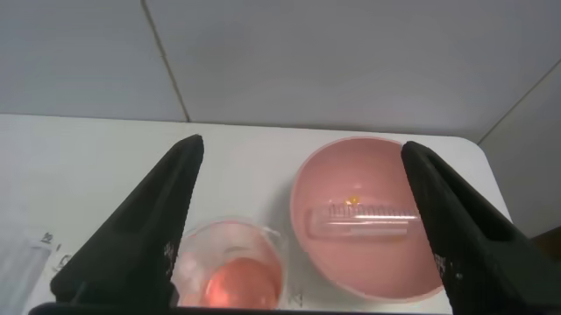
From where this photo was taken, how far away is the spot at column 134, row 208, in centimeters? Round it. 8 centimeters
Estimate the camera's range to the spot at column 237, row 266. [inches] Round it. 11 inches
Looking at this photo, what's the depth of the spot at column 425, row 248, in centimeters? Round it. 26 centimeters
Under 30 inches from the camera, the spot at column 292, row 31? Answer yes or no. Yes
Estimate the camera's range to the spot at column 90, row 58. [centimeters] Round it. 31 centimeters
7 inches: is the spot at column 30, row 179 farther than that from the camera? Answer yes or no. Yes
